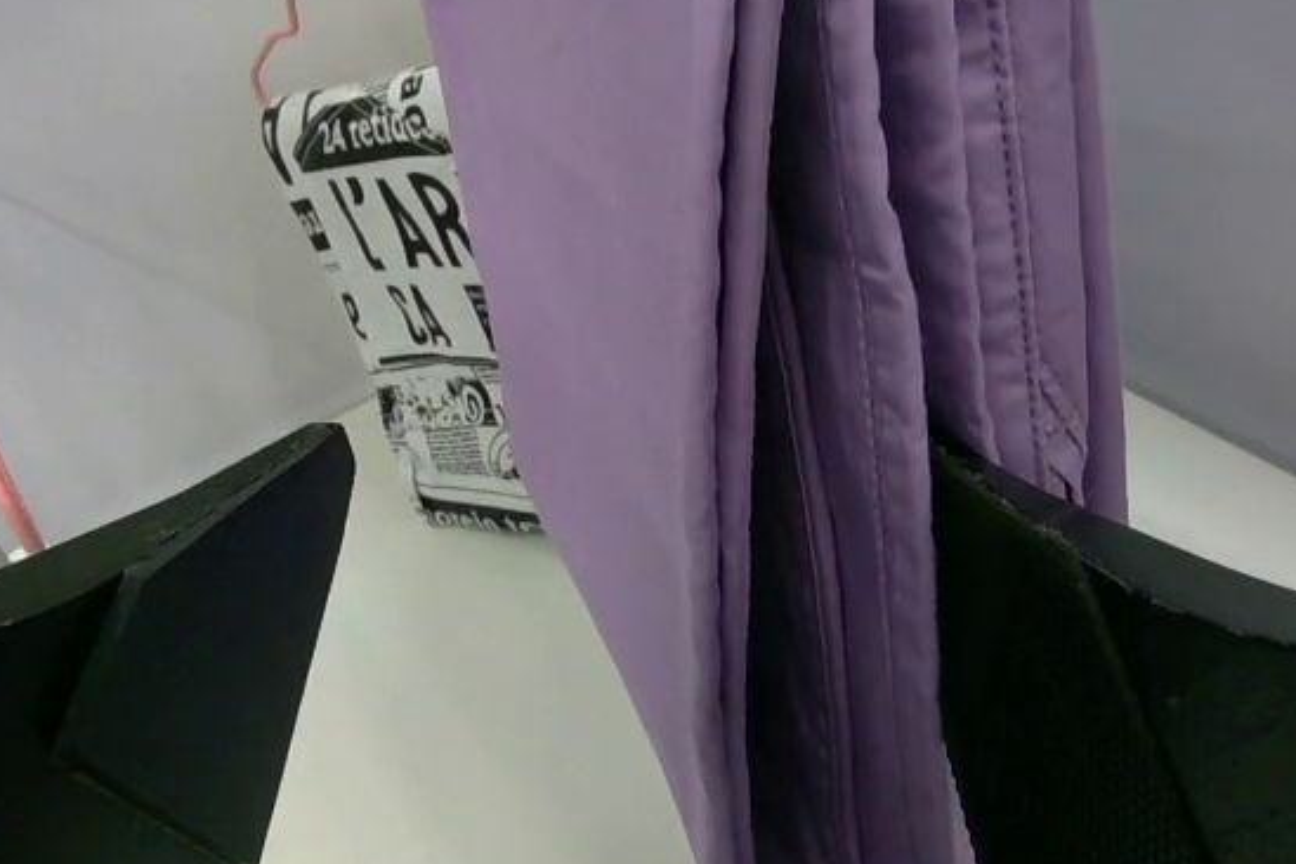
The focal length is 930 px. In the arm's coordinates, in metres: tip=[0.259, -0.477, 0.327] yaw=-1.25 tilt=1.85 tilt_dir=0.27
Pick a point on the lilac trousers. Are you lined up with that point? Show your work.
Lilac trousers: at (780, 230)
Spot straight below the gripper: below the image
Error right in the image ≈ 0.030 m
Error up in the image ≈ -0.009 m (measured in the arm's xy plane; from this camera angle, the point appears above the landing spot)
Image right, in the arm's axes = (cos(yaw), sin(yaw)) = (cos(-1.25), sin(-1.25)) = (0.315, -0.949)
Image up, in the arm's axes = (-sin(yaw), cos(yaw)) = (0.949, 0.315)
Move = error right × image right + error up × image up = 0.030 × (0.315, -0.949) + (-0.009) × (0.949, 0.315) = (0.001, -0.031) m
Target = tip + move = (0.259, -0.477) + (0.001, -0.031) = (0.260, -0.508) m
Distance to move = √(0.001² + (-0.031)²) = 0.031 m
Lined up (within 0.02 m)? 0.031 ≥ 0.02, so no
